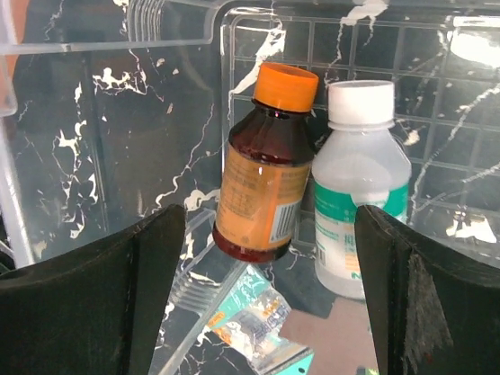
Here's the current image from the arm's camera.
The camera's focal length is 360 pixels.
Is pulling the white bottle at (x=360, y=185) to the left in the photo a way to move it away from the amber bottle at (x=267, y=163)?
no

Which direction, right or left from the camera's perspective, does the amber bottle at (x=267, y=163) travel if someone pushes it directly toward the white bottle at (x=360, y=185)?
right

